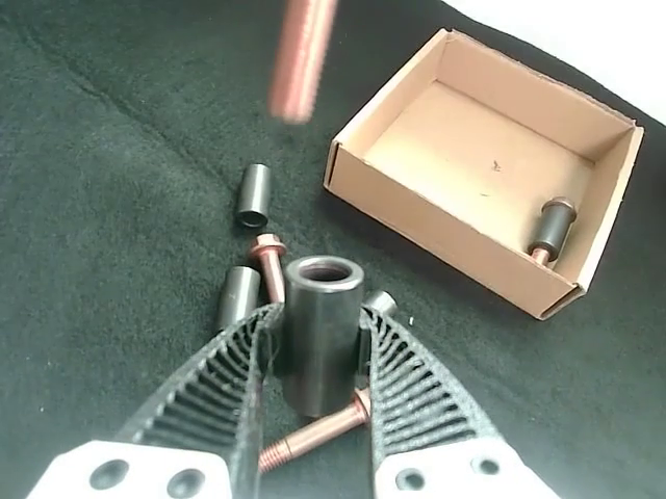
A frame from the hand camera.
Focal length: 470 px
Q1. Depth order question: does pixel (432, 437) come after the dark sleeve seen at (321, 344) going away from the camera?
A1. No.

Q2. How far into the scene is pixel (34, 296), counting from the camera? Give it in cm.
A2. 23.0

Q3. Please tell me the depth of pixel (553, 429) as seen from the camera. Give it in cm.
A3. 24.2

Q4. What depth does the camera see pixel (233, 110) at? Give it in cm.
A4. 31.4

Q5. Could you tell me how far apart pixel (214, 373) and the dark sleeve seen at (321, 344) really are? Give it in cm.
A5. 2.7

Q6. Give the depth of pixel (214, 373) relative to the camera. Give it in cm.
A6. 9.8

